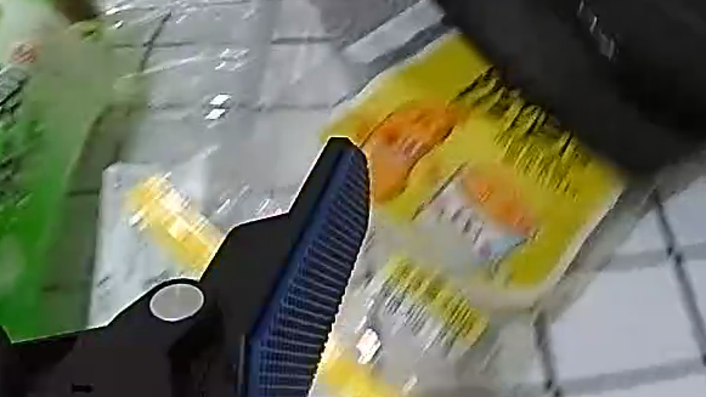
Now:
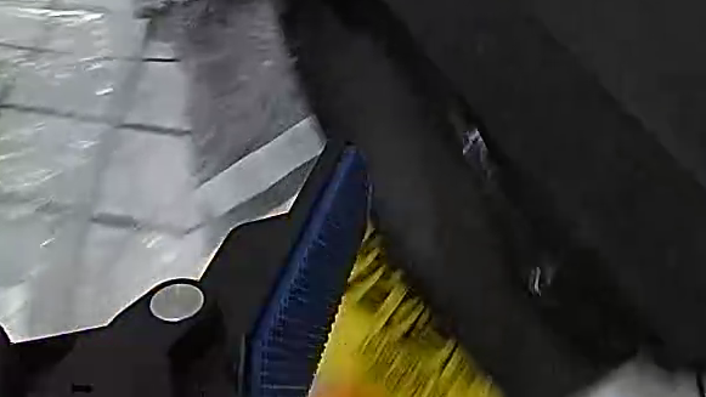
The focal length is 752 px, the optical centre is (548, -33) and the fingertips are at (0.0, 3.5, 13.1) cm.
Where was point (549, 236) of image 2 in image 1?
[632, 63]
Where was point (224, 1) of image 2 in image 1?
out of view
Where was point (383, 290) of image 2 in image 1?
[504, 104]
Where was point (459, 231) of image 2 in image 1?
[561, 57]
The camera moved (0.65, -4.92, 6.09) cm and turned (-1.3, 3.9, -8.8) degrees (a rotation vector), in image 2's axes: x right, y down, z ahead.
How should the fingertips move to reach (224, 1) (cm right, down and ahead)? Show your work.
Match in image 1: out of view, so can't triangulate
Depth by eye ≈ 25.2 cm
Right of the camera ≈ -11.6 cm
Down from the camera ≈ 1.2 cm
From the fingertips = (right, down, depth) − fingertips = (-11.6, 1.2, 25.2) − (0.0, 3.5, 13.1) = (-11.6, -2.3, 12.1) cm
Between the fingers? no
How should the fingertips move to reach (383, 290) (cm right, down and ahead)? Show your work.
Match in image 1: (504, 104)
Lens distortion: too large to triangulate
Depth by eye ≈ 17.7 cm
Right of the camera ≈ -4.2 cm
Down from the camera ≈ 8.3 cm
From the fingertips = (right, down, depth) − fingertips = (-4.2, 8.3, 17.7) − (0.0, 3.5, 13.1) = (-4.2, 4.8, 4.6) cm
Between the fingers? no
